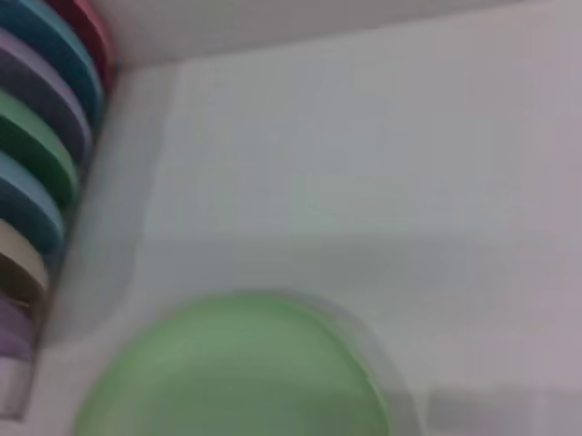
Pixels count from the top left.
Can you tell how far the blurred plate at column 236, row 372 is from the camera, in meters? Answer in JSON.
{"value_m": 0.315}
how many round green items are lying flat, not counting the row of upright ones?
Just one
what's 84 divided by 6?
14
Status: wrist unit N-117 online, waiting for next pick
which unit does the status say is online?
N-117
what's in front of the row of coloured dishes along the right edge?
That row is on the left edge, not the right
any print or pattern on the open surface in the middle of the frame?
No, plain white with soft shadows
